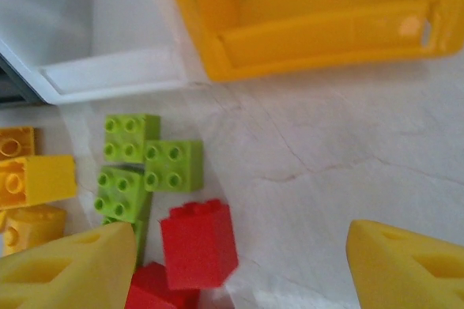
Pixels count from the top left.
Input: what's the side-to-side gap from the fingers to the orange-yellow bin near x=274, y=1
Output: 0.022 metres to the right
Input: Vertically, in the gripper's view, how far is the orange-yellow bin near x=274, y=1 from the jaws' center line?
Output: 0.054 metres up
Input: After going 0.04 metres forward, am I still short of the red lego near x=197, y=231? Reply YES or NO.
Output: YES
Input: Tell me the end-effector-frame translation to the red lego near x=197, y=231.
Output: 0.022 metres to the left; 0.056 metres down; 0.056 metres forward
